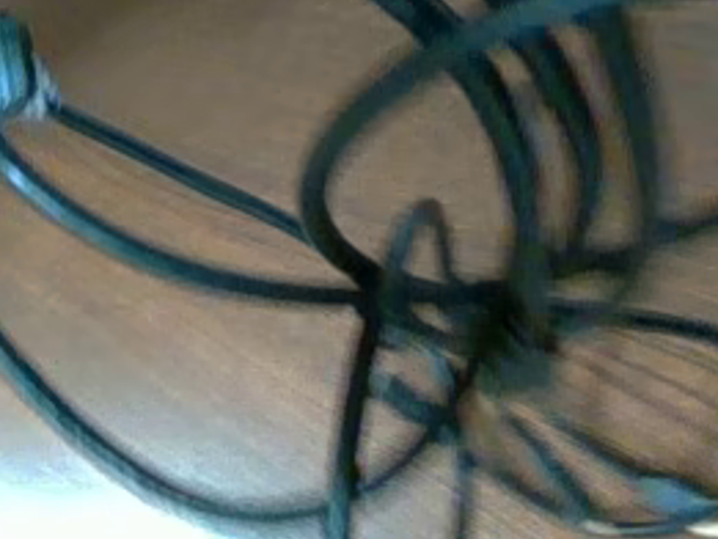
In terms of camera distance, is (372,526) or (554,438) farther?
(372,526)

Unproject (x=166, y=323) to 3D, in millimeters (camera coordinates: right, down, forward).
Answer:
(-119, 33, 539)

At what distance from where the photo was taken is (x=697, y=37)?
0.417 m

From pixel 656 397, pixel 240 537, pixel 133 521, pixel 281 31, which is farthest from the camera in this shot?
pixel 281 31

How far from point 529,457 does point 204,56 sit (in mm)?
366

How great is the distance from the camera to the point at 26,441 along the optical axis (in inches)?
22.61

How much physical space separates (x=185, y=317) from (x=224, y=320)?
0.032m

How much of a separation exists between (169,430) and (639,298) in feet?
0.870

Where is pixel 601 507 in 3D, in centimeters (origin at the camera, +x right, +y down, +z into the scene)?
(9.3, 9.4, 36.6)

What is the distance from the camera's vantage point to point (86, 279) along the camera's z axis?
0.600 metres

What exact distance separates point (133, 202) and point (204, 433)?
0.189 m

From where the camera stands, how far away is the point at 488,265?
0.432m

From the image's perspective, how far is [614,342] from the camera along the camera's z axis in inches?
15.22

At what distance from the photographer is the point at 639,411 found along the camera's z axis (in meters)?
0.372

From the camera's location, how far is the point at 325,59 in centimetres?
54.4

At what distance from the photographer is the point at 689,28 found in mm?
421

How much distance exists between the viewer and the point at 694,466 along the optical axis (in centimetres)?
35.4

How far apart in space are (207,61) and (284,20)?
0.217 feet

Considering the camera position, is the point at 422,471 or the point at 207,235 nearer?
the point at 422,471

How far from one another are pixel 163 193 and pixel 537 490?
0.321 meters

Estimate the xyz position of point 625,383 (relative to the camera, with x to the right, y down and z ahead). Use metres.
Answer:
(0.106, 0.046, 0.379)

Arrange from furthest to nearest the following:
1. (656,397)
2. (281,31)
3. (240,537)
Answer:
(281,31)
(240,537)
(656,397)

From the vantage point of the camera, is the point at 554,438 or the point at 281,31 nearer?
the point at 554,438
